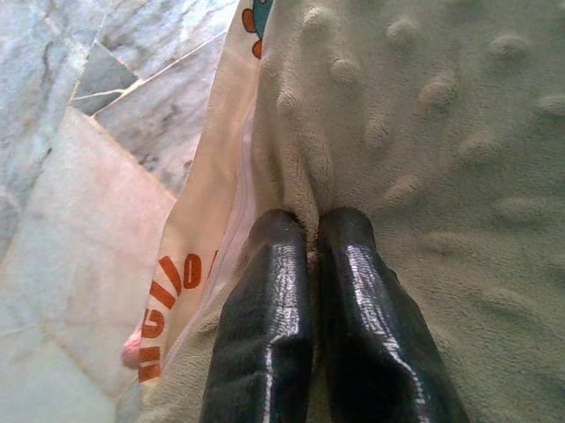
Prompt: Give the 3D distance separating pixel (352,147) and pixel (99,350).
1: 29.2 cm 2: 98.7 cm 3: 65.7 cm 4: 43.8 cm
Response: 4

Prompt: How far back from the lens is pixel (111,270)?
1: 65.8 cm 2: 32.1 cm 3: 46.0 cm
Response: 3

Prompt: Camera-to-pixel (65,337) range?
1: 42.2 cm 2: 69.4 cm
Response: 1

